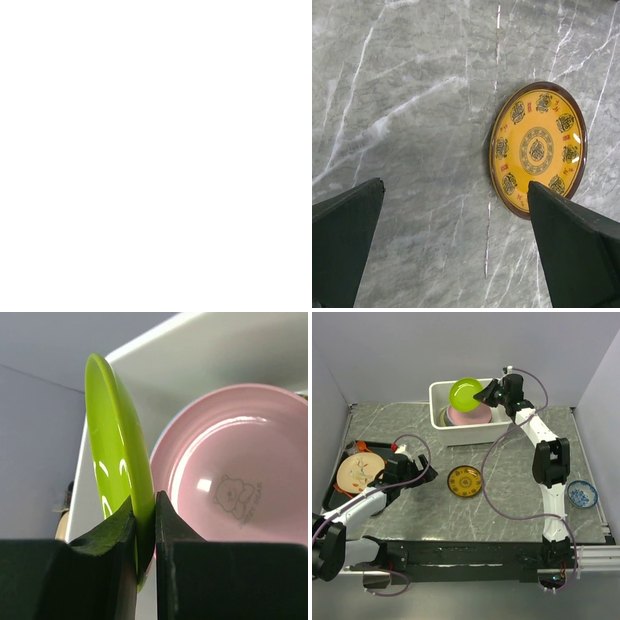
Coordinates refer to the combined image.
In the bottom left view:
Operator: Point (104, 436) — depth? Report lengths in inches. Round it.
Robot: 8 inches
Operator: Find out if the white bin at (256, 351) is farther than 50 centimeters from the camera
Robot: No
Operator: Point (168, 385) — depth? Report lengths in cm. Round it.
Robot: 32 centimeters
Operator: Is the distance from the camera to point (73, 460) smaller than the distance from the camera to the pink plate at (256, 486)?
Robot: No
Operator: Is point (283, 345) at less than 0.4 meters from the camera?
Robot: Yes
